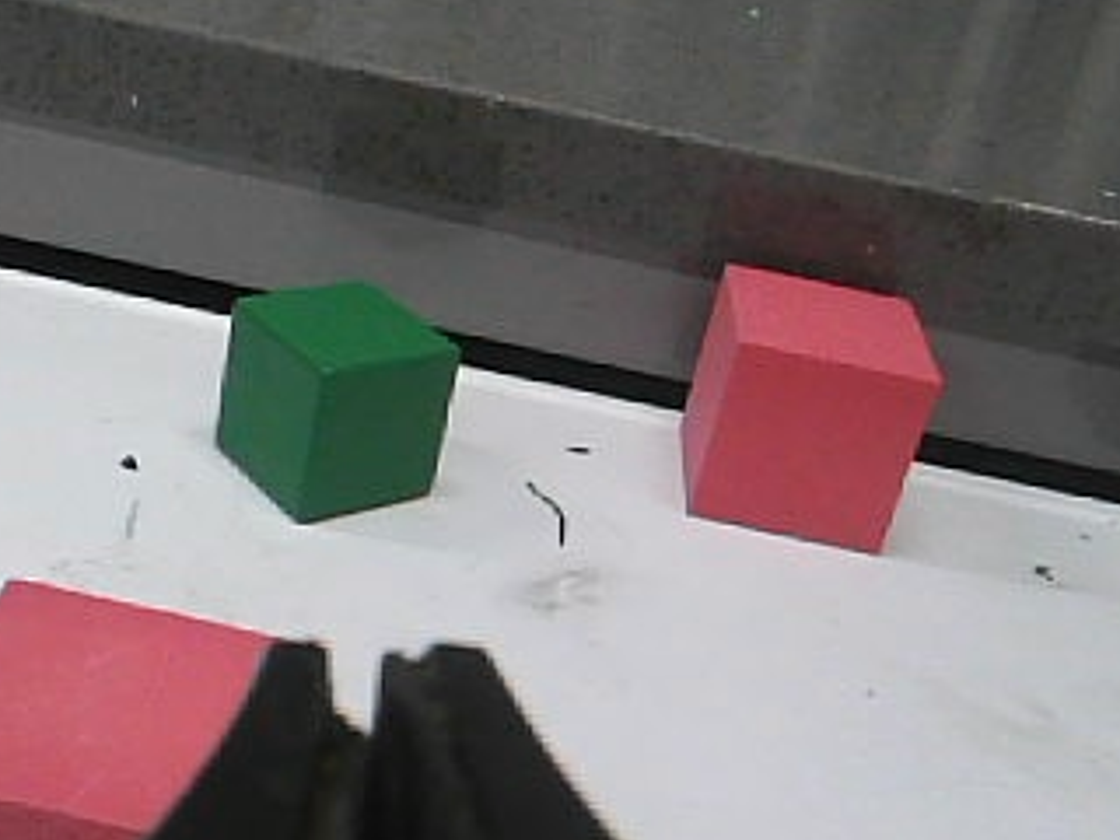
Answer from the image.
Q: From this photo, how wide is the pink cube at (x=817, y=386)?
A: 2.7in.
Q: I'd like the distance from the camera to the pink cube at (x=817, y=386).
A: 19.5in.
